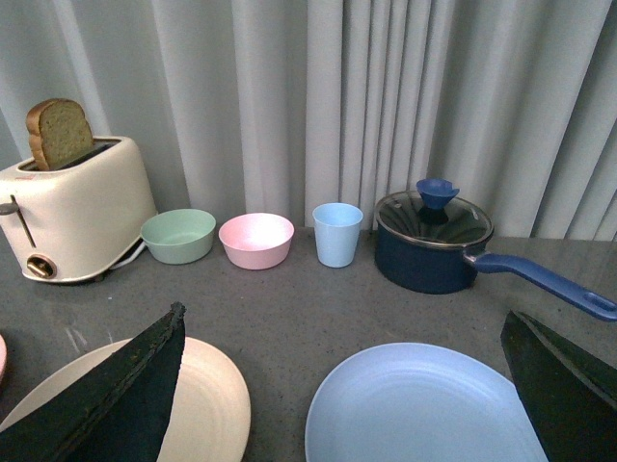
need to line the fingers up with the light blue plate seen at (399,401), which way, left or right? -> Right.
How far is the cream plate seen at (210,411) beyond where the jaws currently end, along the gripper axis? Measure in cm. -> 15.8 centimeters.
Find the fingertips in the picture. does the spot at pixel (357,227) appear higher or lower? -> Higher.
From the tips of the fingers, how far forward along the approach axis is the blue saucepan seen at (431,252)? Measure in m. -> 0.358 meters.
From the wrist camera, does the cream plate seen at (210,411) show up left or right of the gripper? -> Left.
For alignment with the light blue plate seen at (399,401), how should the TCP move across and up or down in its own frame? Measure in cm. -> Right 8.4 centimeters, then down 27.1 centimeters.
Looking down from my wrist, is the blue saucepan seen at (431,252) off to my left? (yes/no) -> No.
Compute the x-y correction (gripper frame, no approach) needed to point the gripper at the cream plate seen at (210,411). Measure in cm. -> Left 10.3 centimeters, then down 26.2 centimeters.
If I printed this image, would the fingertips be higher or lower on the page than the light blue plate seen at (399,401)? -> Higher.
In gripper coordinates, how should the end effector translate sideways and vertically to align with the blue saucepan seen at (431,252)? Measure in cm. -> Right 15.5 centimeters, then down 20.7 centimeters.
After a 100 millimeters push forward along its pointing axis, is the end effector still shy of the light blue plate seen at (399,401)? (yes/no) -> Yes.
